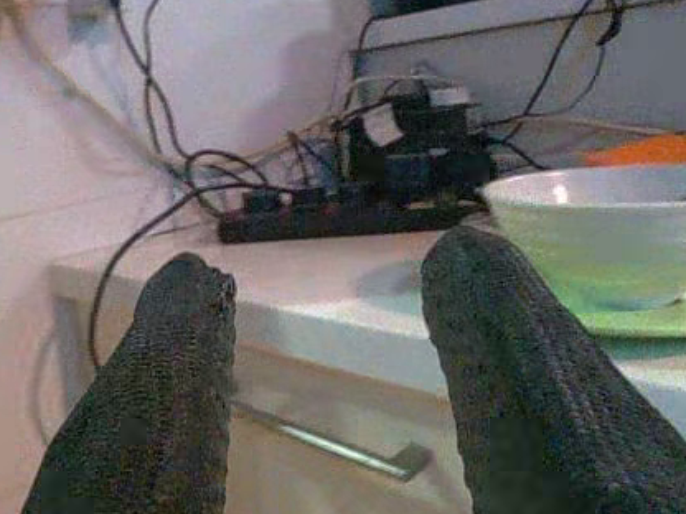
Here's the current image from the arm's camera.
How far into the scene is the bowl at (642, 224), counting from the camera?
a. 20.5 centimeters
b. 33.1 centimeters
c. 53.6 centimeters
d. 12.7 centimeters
b
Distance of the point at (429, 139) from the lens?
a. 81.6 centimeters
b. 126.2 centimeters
a
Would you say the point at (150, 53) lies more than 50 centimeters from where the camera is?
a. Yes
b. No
a
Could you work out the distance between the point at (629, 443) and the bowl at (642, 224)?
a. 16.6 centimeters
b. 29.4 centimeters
b
